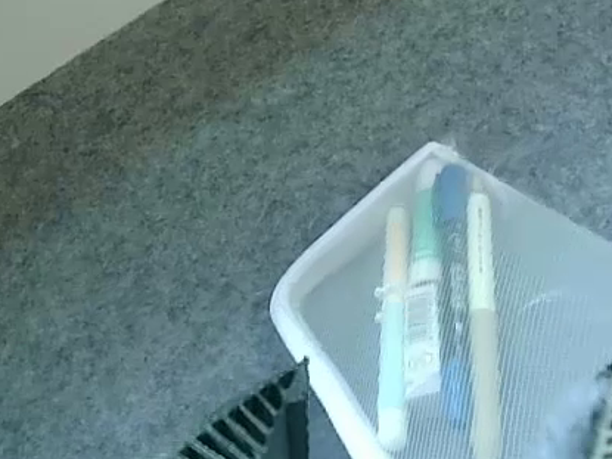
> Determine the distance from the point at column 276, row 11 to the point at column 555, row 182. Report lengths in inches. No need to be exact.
8 inches
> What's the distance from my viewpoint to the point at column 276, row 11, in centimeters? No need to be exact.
43 centimeters
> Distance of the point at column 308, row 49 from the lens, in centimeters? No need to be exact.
42 centimeters
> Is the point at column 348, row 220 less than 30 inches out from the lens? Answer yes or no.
yes
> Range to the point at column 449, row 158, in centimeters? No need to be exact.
36 centimeters
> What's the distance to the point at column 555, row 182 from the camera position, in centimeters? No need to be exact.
34 centimeters
